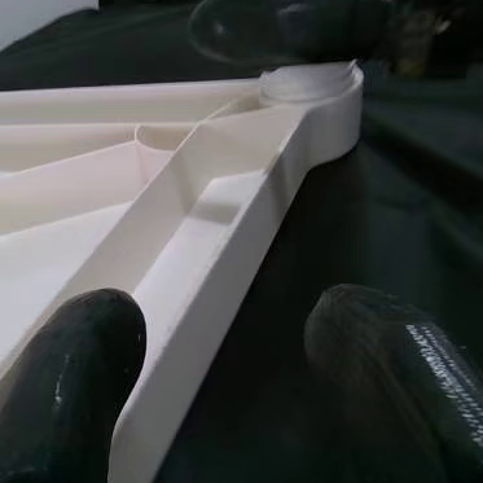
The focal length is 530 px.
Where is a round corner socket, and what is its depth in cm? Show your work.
Location: (319, 82)
Edges: (261, 86), (356, 80)
Size in the image = √((356 − 261)² + (86 − 80)²) = 95 px
Actual size ≈ 4.4 cm
Depth = focal length × actual size ÷ size in the image = 530 × 4.4 ÷ 95 = 24.5 cm
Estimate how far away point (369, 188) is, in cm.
25.7
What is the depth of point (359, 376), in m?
0.07
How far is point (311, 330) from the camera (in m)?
0.10
